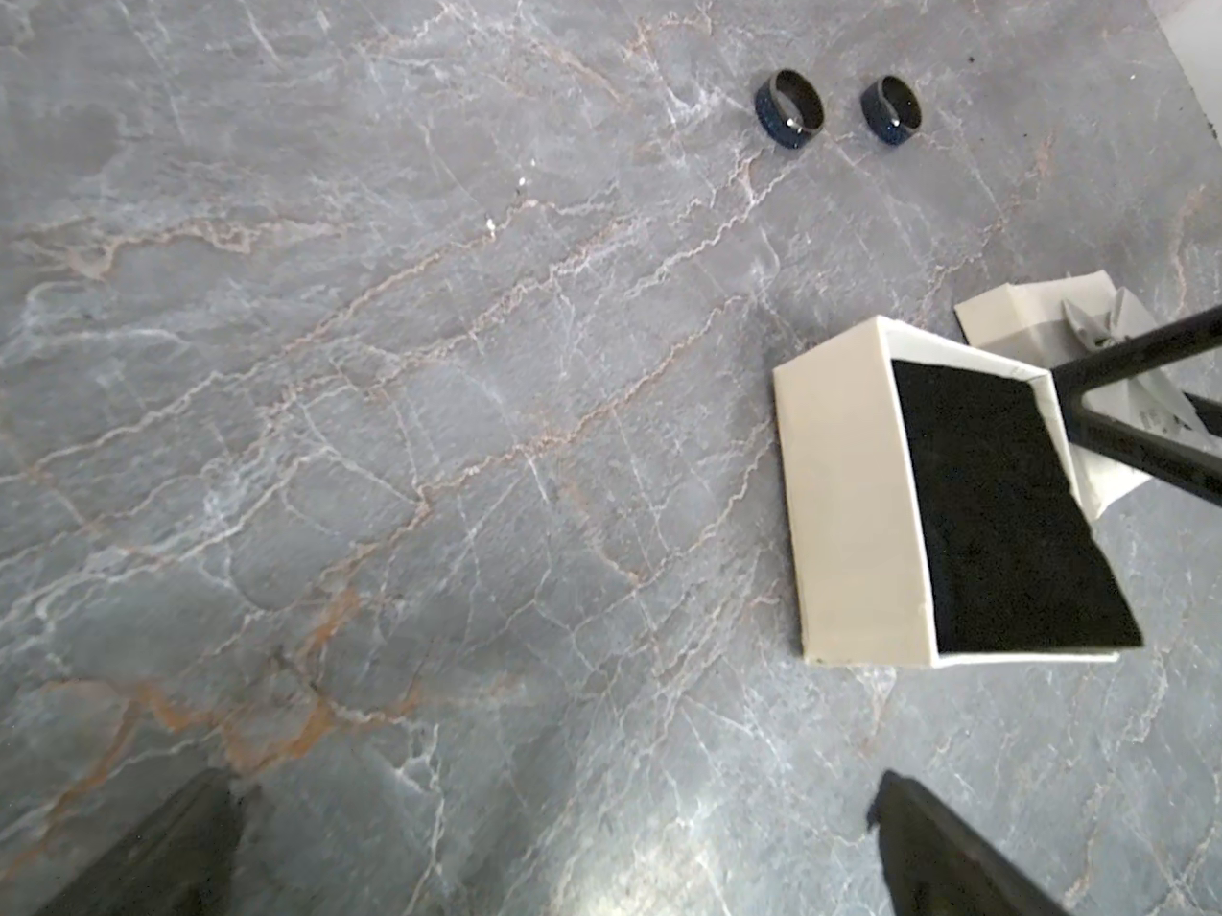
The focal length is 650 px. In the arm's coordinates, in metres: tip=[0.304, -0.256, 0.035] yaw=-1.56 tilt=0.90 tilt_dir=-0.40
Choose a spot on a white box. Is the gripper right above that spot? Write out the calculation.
White box: at (852, 502)
Spot straight below the gripper: (488, 777)
Offset right in the picture ≈ 0.078 m
Offset up in the picture ≈ 0.050 m
Picture right, in the arm's axes = (cos(yaw), sin(yaw)) = (cos(-1.56), sin(-1.56)) = (0.011, -1.000)
Picture up, in the arm's axes = (-sin(yaw), cos(yaw)) = (1.000, 0.011)
Move = offset right · picture right + offset up · picture up = 0.078 · (0.011, -1.000) + 0.050 · (1.000, 0.011) = (0.051, -0.077) m
Target = tip + move = (0.304, -0.256) + (0.051, -0.077) = (0.355, -0.333) m
Distance to move = √(0.051² + (-0.077)²) = 0.092 m
Lined up (within 0.02 m)? 0.092 ≥ 0.02, so no
